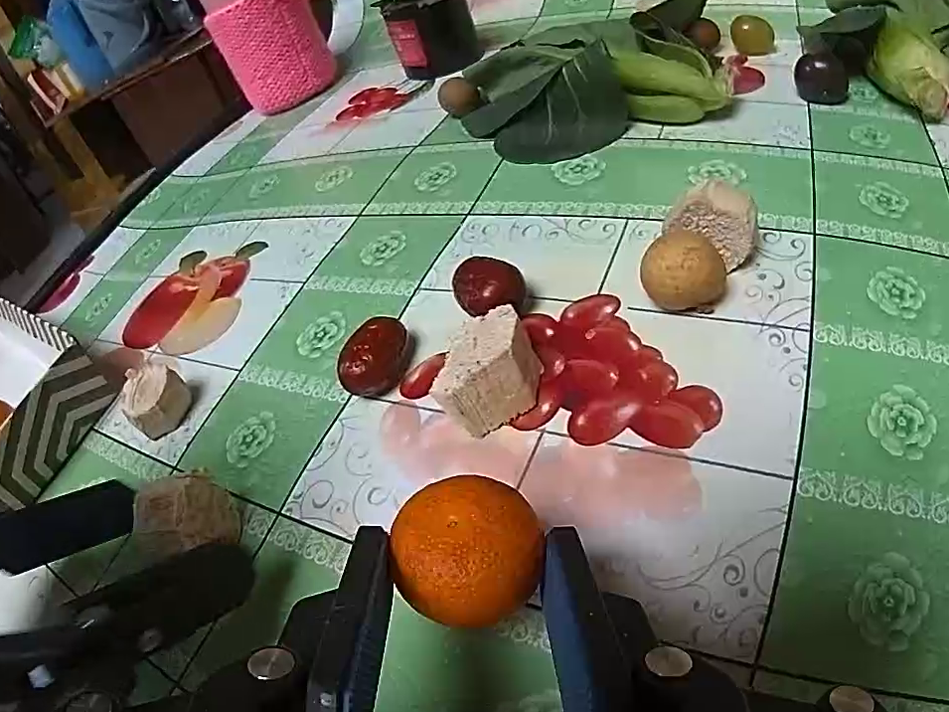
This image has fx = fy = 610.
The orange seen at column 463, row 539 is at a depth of 10.9 cm.
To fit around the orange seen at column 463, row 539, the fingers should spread 2.9 cm.
